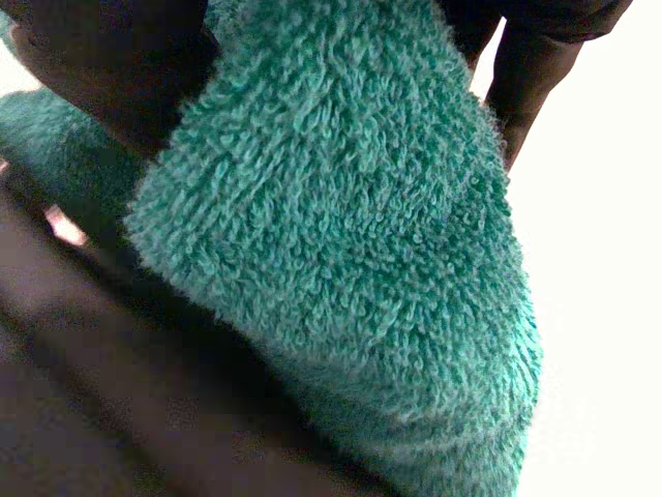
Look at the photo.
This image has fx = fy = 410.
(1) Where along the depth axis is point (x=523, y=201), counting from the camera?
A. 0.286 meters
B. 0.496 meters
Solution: B. 0.496 meters
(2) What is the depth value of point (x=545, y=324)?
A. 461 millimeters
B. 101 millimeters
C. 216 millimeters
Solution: A. 461 millimeters
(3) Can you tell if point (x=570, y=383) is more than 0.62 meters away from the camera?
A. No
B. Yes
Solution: A. No
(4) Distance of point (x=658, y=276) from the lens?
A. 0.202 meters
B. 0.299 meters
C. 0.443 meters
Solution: C. 0.443 meters
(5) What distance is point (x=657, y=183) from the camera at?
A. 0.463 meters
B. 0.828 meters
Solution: A. 0.463 meters
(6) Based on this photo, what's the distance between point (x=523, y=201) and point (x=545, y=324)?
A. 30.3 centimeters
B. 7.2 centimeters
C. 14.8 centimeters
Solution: C. 14.8 centimeters
